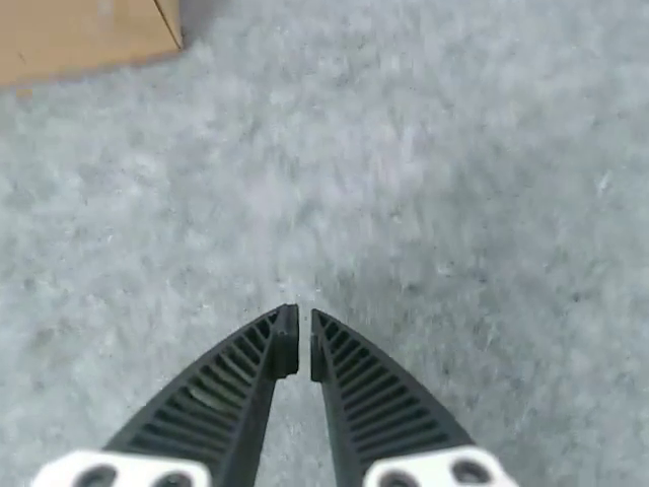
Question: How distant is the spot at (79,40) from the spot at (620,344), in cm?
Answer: 25.5 cm

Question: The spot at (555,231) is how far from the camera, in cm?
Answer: 18.3 cm

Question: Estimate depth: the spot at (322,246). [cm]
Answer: 18.6 cm

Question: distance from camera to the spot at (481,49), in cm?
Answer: 21.9 cm

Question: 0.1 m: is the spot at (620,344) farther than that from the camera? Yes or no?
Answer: yes

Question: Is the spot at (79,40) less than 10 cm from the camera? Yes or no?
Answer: no

